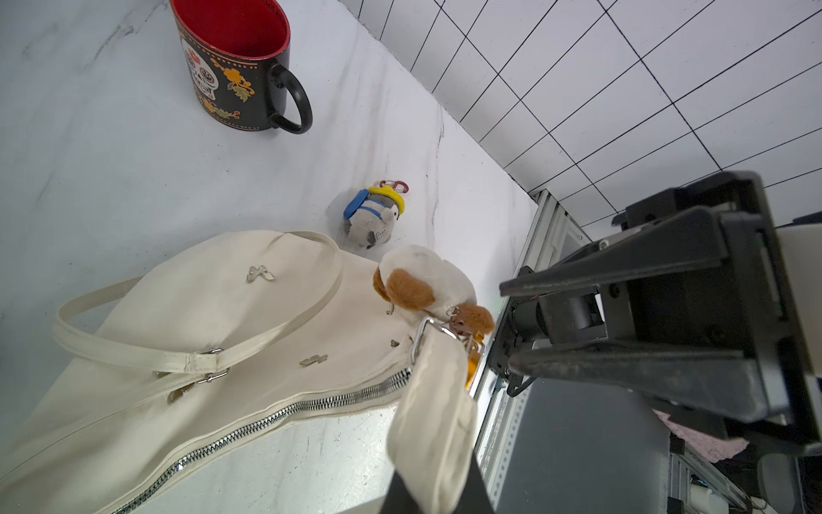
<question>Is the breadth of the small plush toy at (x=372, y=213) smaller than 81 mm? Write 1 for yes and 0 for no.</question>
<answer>1</answer>
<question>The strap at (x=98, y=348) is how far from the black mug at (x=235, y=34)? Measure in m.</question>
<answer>0.319 m</answer>
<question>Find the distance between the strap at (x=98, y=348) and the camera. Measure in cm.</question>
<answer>23.9 cm</answer>
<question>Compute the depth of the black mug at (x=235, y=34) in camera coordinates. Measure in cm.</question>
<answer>31.9 cm</answer>
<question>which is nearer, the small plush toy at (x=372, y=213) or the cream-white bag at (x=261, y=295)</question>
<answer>the cream-white bag</answer>
